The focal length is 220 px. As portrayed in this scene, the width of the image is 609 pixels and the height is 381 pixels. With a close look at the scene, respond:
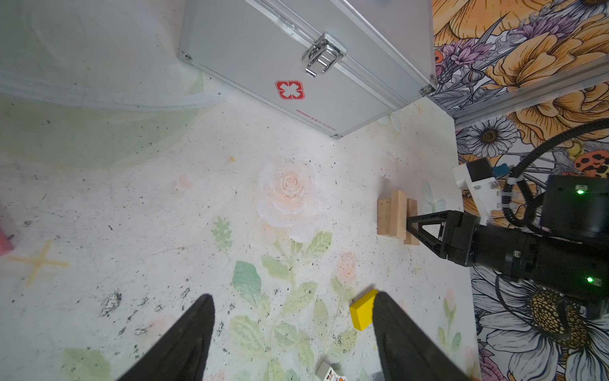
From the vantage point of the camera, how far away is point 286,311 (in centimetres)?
27.7

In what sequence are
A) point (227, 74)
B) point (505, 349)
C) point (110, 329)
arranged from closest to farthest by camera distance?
point (110, 329) < point (227, 74) < point (505, 349)

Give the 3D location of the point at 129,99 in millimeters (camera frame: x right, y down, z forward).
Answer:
(-177, -86, 210)

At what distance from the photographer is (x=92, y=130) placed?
0.190 meters

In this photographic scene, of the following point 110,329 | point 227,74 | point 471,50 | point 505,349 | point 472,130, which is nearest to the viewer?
point 110,329

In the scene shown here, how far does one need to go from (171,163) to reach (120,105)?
68mm

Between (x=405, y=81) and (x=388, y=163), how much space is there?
0.760 ft

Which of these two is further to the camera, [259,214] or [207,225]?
[259,214]

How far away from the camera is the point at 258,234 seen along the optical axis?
0.884 feet

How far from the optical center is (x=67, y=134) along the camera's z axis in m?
0.180

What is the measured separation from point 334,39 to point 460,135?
0.735m

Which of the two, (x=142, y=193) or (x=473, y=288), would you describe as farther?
(x=473, y=288)

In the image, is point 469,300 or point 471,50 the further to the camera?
point 469,300

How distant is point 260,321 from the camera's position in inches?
10.09

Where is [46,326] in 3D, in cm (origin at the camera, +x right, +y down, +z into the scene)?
(-19.7, 9.7, 16.1)

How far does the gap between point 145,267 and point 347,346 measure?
284 millimetres

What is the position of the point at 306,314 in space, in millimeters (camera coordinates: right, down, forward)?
(2, 152, 294)

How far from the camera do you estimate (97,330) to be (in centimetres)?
17.7

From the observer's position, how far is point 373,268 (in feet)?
1.248

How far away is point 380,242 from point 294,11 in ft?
1.145

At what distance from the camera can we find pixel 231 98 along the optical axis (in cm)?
27.3

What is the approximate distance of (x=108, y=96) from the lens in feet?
0.656

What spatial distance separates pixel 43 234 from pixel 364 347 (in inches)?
15.59
